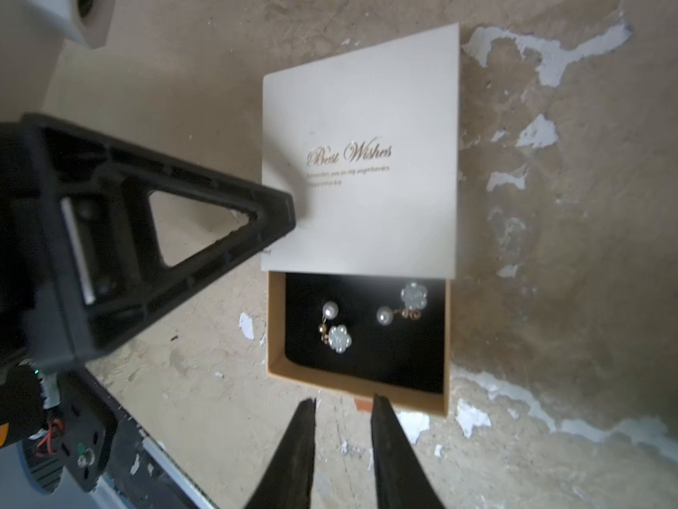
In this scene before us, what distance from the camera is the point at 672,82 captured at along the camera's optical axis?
0.362 feet

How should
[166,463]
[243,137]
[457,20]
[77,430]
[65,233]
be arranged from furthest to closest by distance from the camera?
[77,430]
[166,463]
[243,137]
[457,20]
[65,233]

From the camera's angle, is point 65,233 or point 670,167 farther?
point 670,167

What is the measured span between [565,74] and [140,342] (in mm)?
321

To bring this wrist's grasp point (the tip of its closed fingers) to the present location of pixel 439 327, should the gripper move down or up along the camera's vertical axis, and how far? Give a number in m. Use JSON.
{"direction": "up", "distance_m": 0.020}

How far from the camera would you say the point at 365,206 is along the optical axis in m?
0.122

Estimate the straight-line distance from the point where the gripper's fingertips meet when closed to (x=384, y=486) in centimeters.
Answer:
2.7

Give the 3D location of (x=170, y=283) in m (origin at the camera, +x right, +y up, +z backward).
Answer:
(-0.057, -0.009, -0.097)

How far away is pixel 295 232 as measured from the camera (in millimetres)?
136

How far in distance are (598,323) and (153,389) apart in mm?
295

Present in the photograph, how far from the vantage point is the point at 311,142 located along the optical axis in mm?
131

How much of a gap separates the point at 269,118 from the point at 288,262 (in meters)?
0.067

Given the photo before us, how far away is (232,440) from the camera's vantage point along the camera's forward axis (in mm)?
201

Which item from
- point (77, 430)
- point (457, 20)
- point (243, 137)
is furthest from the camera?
point (77, 430)

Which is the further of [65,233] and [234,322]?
[234,322]

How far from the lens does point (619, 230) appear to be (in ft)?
0.384

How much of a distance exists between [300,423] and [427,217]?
0.080 metres

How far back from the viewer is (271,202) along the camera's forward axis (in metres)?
0.119

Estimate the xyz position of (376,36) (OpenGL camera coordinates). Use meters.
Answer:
(0.020, 0.112, -0.156)

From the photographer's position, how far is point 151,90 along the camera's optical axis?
9.03 inches

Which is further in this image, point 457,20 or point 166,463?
point 166,463

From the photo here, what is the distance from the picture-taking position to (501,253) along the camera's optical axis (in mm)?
134

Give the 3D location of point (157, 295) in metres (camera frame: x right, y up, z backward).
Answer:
(-0.061, -0.013, -0.096)

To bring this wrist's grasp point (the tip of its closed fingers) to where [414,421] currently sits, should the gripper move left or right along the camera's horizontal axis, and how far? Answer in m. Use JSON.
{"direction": "right", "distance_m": 0.039}

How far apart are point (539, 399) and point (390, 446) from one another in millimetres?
98

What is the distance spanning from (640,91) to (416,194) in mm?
99

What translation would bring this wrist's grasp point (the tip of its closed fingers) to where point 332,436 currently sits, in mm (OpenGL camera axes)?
(-5, -50, -75)
